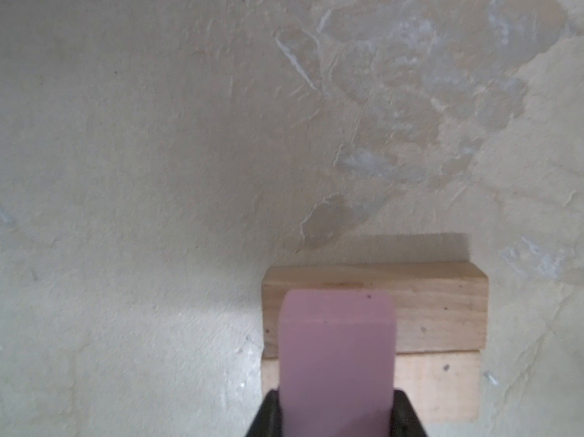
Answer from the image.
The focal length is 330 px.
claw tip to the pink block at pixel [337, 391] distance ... 0.4 in
